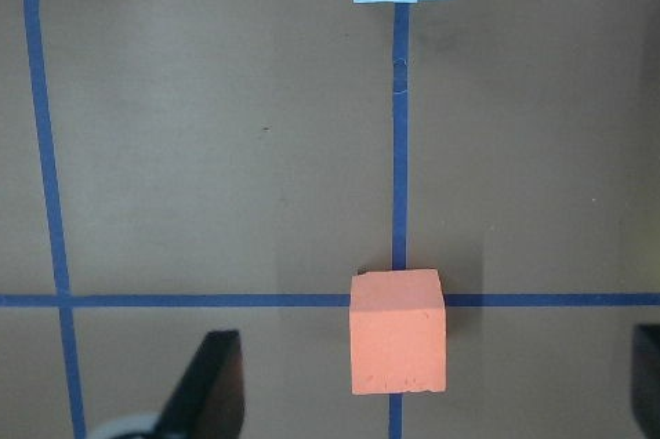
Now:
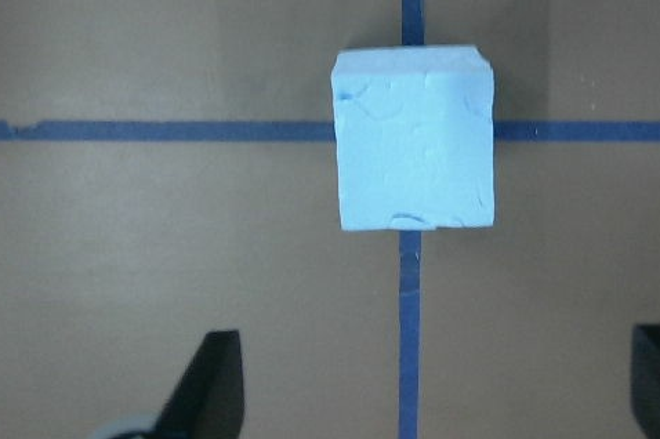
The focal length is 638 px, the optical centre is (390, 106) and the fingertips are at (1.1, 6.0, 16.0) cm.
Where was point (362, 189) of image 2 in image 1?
out of view
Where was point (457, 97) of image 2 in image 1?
out of view
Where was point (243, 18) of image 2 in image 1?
out of view
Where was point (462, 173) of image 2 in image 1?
out of view
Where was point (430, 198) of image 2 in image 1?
out of view
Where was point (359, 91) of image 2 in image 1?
out of view
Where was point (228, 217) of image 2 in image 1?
[269, 33]
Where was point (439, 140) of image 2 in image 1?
out of view
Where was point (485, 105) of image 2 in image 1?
out of view
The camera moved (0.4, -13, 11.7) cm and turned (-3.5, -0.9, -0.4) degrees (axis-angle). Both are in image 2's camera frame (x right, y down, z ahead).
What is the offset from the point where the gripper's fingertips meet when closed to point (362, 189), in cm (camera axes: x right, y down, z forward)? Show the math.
Match in image 1: out of view, so can't triangulate
Estimated depth ≈ 24.4 cm
Right of the camera = (x - centre x) * depth / focal length = (362 - 390) * 24.4 / 638 = -1.1 cm
Down from the camera = (y - centre y) * depth / focal length = (189 - 106) * 24.4 / 638 = 3.2 cm
Offset = (right, down, depth) - fingertips = (-1.1, 3.2, 24.4) - (1.1, 6.0, 16.0) = (-2.2, -2.8, 8.4) cm
Would the fingertips close on that exact spot? no
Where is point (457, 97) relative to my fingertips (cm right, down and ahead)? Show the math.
Match in image 1: out of view, so can't triangulate
Estimated depth ≈ 23.5 cm
Right of the camera = (x - centre x) * depth / focal length = (457 - 390) * 23.5 / 638 = 2.5 cm
Down from the camera = (y - centre y) * depth / focal length = (97 - 106) * 23.5 / 638 = -0.3 cm
Offset = (right, down, depth) - fingertips = (2.5, -0.3, 23.5) - (1.1, 6.0, 16.0) = (1.4, -6.3, 7.5) cm
Would the fingertips close on that exact spot? no
